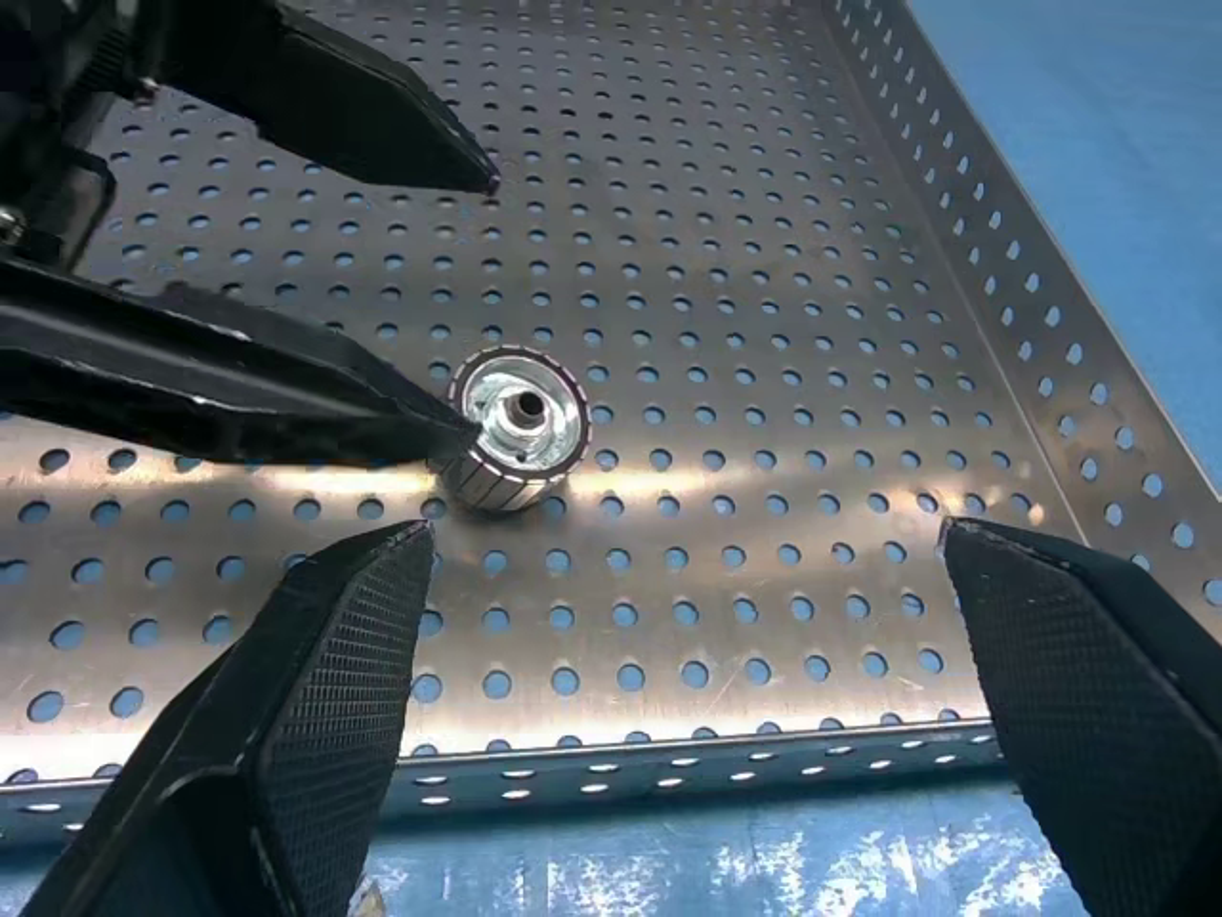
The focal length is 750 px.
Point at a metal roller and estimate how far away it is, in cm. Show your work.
Pixel: (527, 405)
Edges: (510, 511), (525, 347)
Span in pixels = √((525 - 510)² + (511 - 347)²) = 165 px
Real span ≈ 4.3 cm
Distance = focal length × real span / span in pixels = 750 × 4.3 / 165 = 19.5 cm
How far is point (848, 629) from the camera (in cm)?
20.0
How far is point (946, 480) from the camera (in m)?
0.236
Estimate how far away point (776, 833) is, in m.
0.182
